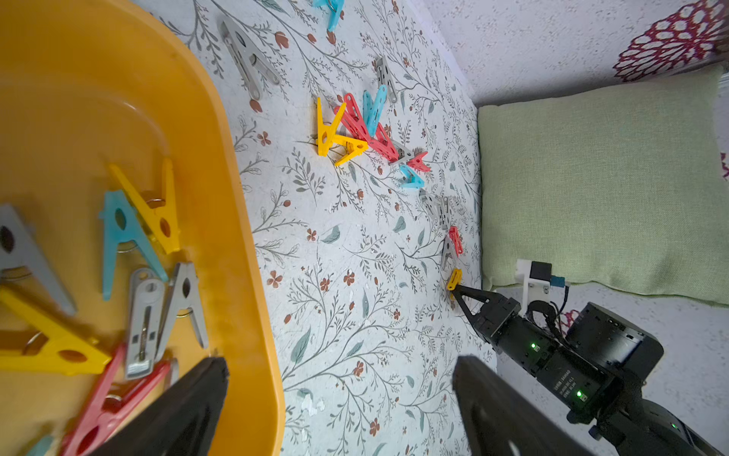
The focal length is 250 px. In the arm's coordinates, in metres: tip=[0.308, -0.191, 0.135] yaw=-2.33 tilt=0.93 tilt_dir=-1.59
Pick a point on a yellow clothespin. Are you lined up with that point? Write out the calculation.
Yellow clothespin: pixel (160, 217)
Going straight down, the gripper lands at: (257, 330)
Offset right in the image ~ -0.042 m
Offset up in the image ~ 0.062 m
Image right, in the arm's axes = (cos(yaw), sin(yaw)) = (cos(-2.33), sin(-2.33)) = (-0.688, -0.725)
Image up, in the arm's axes = (-sin(yaw), cos(yaw)) = (0.725, -0.688)
Move = offset right * image right + offset up * image up = -0.042 * (-0.688, -0.725) + 0.062 * (0.725, -0.688) = (0.074, -0.012) m
Goal = tip + move = (0.308, -0.191) + (0.074, -0.012) = (0.382, -0.203) m
Length of the move = sqrt(0.074**2 + (-0.012)**2) = 0.075 m
Lined up (within 0.02 m)? 0.075 >= 0.02, so no
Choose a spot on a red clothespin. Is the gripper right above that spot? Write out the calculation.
Red clothespin: pixel (100, 420)
Going straight down, the gripper lands at: (257, 330)
Offset right in the image ~ -0.063 m
Offset up in the image ~ -0.040 m
Image right, in the arm's axes = (cos(yaw), sin(yaw)) = (cos(-2.33), sin(-2.33)) = (-0.688, -0.725)
Image up, in the arm's axes = (-sin(yaw), cos(yaw)) = (0.725, -0.688)
Move = offset right * image right + offset up * image up = -0.063 * (-0.688, -0.725) + (-0.040) * (0.725, -0.688) = (0.014, 0.073) m
Goal = tip + move = (0.308, -0.191) + (0.014, 0.073) = (0.322, -0.118) m
Length of the move = sqrt(0.014**2 + 0.073**2) = 0.074 m
Lined up (within 0.02 m)? 0.074 >= 0.02, so no
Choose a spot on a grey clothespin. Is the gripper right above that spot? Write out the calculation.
Grey clothespin: pixel (249, 57)
Going straight down, the gripper lands at: (257, 330)
Offset right in the image ~ 0.014 m, after correcting for the viewing angle (in raw pixels, the point is left of the landing spot)
Offset up in the image ~ 0.198 m
Image right, in the arm's axes = (cos(yaw), sin(yaw)) = (cos(-2.33), sin(-2.33)) = (-0.688, -0.725)
Image up, in the arm's axes = (-sin(yaw), cos(yaw)) = (0.725, -0.688)
Move = offset right * image right + offset up * image up = 0.014 * (-0.688, -0.725) + 0.198 * (0.725, -0.688) = (0.134, -0.146) m
Goal = tip + move = (0.308, -0.191) + (0.134, -0.146) = (0.442, -0.337) m
Length of the move = sqrt(0.134**2 + (-0.146)**2) = 0.198 m
Lined up (within 0.02 m)? 0.198 >= 0.02, so no
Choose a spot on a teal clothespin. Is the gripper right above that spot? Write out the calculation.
Teal clothespin: pixel (122, 228)
Going straight down, the gripper lands at: (257, 330)
Offset right in the image ~ -0.059 m
Offset up in the image ~ 0.055 m
Image right, in the arm's axes = (cos(yaw), sin(yaw)) = (cos(-2.33), sin(-2.33)) = (-0.688, -0.725)
Image up, in the arm's axes = (-sin(yaw), cos(yaw)) = (0.725, -0.688)
Move = offset right * image right + offset up * image up = -0.059 * (-0.688, -0.725) + 0.055 * (0.725, -0.688) = (0.080, 0.005) m
Goal = tip + move = (0.308, -0.191) + (0.080, 0.005) = (0.388, -0.186) m
Length of the move = sqrt(0.080**2 + 0.005**2) = 0.080 m
Lined up (within 0.02 m)? 0.080 >= 0.02, so no
